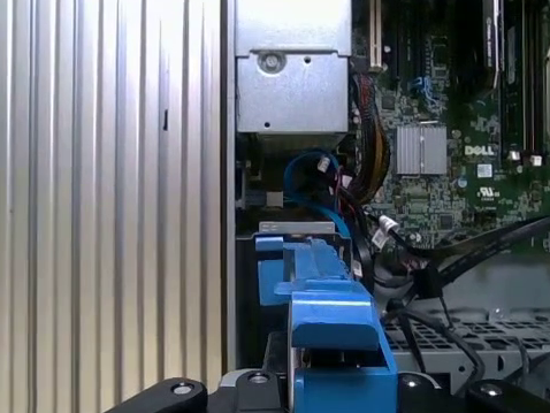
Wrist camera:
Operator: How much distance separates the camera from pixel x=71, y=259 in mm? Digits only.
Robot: 416
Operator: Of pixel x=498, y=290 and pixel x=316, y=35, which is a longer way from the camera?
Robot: pixel x=498, y=290
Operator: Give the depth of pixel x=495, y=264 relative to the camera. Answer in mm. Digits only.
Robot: 413
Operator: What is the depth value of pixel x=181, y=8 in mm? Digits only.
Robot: 425
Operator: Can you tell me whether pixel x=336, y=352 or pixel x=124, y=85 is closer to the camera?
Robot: pixel x=336, y=352
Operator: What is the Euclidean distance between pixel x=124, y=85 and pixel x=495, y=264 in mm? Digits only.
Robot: 380
